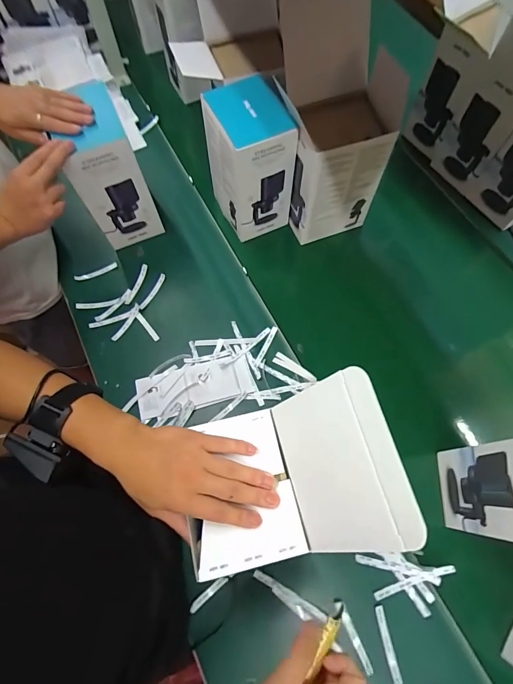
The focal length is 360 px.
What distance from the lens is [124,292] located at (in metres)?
0.723

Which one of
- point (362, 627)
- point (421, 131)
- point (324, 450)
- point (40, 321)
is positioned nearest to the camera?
point (324, 450)

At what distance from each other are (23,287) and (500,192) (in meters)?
0.995

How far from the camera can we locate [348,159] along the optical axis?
0.605m

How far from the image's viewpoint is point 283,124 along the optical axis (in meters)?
0.592

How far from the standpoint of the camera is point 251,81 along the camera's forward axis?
2.008 feet

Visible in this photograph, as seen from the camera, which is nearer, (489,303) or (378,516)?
(378,516)

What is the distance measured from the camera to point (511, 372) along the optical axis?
1041 mm

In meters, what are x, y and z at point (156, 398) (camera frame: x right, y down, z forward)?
(-0.179, 0.101, 0.640)

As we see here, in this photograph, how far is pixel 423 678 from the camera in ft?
1.617

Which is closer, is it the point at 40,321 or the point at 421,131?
the point at 40,321

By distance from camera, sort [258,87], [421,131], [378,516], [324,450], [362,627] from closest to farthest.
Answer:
[378,516] < [324,450] < [362,627] < [258,87] < [421,131]

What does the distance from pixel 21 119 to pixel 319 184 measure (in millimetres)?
495

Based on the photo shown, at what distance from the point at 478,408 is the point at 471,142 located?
0.774 meters

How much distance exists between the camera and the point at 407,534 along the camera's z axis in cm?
26.5

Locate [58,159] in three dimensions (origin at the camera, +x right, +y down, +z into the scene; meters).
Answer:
(-0.300, -0.277, 0.539)

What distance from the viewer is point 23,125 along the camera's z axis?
564mm

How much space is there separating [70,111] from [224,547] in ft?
2.199

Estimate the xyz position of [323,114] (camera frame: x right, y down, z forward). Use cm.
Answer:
(11.5, -38.9, 60.8)

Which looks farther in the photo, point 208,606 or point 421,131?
point 421,131

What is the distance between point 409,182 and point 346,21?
39.0cm

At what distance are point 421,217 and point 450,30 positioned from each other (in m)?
0.360

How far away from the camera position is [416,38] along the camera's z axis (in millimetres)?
1128
